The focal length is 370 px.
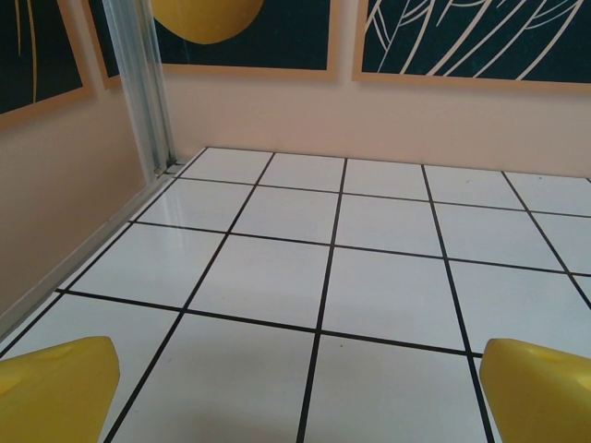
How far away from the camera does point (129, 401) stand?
21.0cm

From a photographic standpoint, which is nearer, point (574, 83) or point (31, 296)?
point (31, 296)

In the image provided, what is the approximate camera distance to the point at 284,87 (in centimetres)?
46.6

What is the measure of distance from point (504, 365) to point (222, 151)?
0.477 metres

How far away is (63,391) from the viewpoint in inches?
2.92

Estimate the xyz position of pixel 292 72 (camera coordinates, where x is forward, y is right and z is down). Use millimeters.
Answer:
(454, -2, -189)

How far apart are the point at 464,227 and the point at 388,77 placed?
202mm

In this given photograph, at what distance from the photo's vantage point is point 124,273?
30.2 centimetres

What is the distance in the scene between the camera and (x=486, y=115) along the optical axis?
0.438 metres

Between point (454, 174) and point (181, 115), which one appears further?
point (181, 115)

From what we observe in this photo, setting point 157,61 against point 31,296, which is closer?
point 31,296

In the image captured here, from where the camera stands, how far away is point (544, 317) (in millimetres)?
264

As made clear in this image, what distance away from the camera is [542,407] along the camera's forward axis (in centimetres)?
7.2

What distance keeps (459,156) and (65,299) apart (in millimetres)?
458

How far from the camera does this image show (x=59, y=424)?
73mm

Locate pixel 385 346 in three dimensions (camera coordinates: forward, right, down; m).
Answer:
(0.243, 0.061, 0.082)

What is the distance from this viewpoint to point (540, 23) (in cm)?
38.0

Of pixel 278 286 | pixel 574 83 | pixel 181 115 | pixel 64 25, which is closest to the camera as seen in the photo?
pixel 278 286

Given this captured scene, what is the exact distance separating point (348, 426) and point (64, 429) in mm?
161

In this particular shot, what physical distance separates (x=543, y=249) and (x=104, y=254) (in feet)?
1.303

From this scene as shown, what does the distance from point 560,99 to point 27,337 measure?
56.0 cm

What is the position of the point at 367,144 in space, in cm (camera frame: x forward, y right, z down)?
(48.6, 9.8, -10.5)

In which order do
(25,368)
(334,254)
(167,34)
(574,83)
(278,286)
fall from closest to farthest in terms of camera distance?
(25,368) < (278,286) < (334,254) < (574,83) < (167,34)
